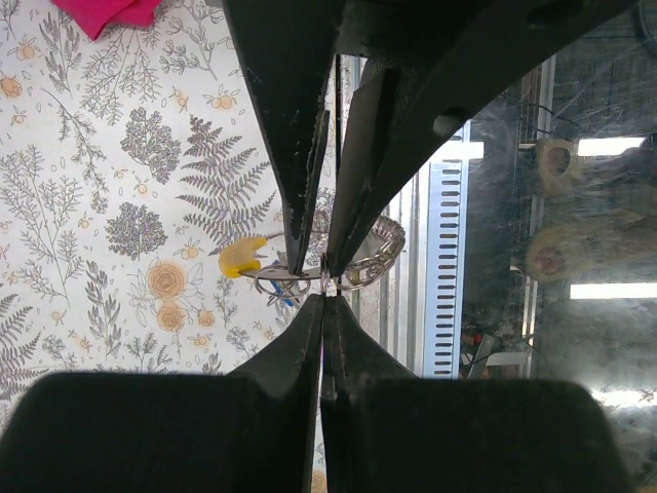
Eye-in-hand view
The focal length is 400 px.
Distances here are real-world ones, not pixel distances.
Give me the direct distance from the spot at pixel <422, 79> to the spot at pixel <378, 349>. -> 5.9 centimeters
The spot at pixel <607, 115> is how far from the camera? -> 40.0 centimeters
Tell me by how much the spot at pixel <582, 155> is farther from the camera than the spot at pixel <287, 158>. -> 30.4 centimeters
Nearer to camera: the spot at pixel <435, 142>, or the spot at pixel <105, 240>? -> The spot at pixel <435, 142>
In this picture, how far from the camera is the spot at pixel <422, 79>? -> 8.0 centimeters
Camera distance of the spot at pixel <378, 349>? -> 9.1 centimeters
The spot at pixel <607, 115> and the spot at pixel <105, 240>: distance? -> 53.1 centimeters
